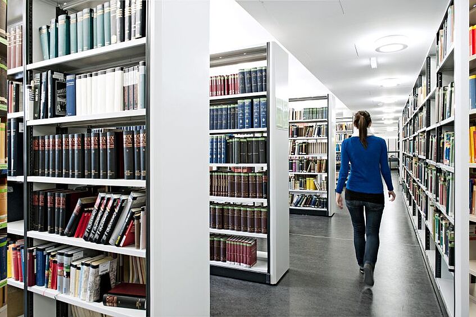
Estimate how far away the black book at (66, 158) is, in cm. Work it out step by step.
Opposite edges: (65, 133), (65, 177)
Physical size ≈ 27.4 cm
Size in pixels = 177 - 133 = 44 px
Focal length ≈ 320 px
Distance from the camera = focal length * physical size / size in pixels = 320 * 27.4 / 44 = 199.3 cm
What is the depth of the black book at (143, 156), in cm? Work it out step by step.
Opposite edges: (143, 128), (143, 179)
Physical size ≈ 26.7 cm
Size in pixels = 179 - 128 = 51 px
Distance from the camera = focal length * physical size / size in pixels = 320 * 26.7 / 51 = 167.5 cm
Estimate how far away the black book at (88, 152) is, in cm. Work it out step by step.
Opposite edges: (87, 133), (87, 178)
Physical size ≈ 27.0 cm
Size in pixels = 178 - 133 = 45 px
Distance from the camera = focal length * physical size / size in pixels = 320 * 27.0 / 45 = 192.0 cm
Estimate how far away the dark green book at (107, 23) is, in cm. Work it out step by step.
Opposite edges: (107, 1), (107, 45)
Physical size ≈ 24.9 cm
Size in pixels = 45 - 1 = 44 px
Distance from the camera = focal length * physical size / size in pixels = 320 * 24.9 / 44 = 181.1 cm
